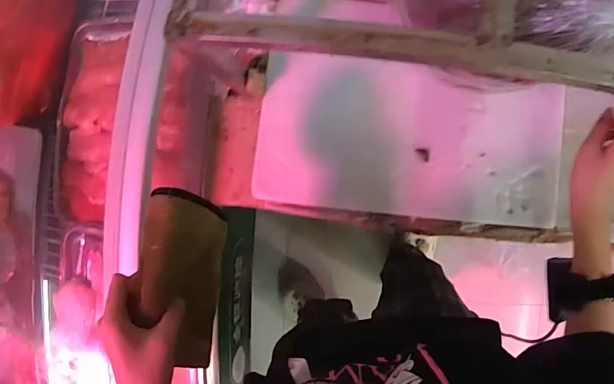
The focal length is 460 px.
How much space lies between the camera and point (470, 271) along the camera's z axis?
4.145 feet

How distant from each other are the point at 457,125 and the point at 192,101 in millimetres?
423

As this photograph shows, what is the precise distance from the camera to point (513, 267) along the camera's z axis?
1.127m

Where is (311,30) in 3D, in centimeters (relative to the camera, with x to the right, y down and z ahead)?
(-0.1, -13.2, 36.4)

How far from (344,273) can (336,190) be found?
73.0cm

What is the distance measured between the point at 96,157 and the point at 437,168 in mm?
608

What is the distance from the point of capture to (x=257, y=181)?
2.069ft

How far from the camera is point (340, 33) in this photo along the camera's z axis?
35.7 centimetres

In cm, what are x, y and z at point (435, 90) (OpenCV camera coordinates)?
(17.1, -13.8, 59.2)

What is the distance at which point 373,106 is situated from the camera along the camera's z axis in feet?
1.991

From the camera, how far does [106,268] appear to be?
562 millimetres

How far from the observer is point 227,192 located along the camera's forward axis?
63.7 centimetres

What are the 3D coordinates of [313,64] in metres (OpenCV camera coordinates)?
(0.005, -0.173, 0.611)

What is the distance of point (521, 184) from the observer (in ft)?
1.904

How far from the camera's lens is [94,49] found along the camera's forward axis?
813 mm
